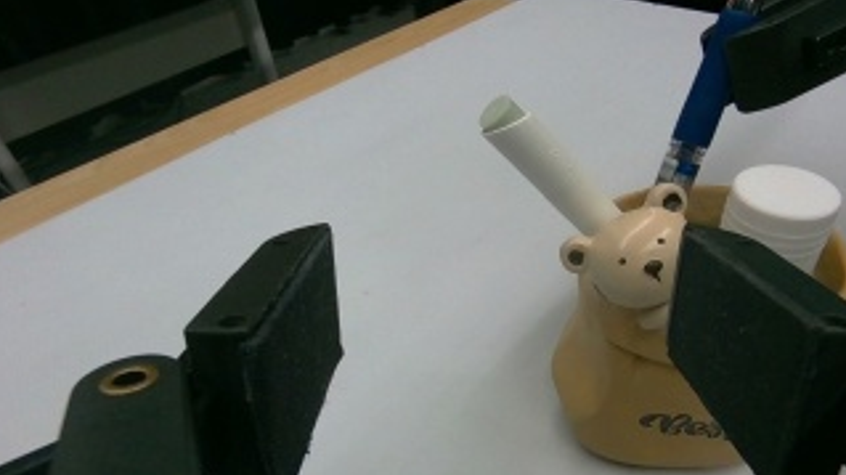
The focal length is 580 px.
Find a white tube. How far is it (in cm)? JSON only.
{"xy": [552, 173], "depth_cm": 14.8}
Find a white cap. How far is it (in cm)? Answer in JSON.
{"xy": [781, 205], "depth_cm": 14.5}
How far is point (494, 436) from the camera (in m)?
0.222
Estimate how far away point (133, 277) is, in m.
0.313
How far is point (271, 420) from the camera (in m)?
0.077
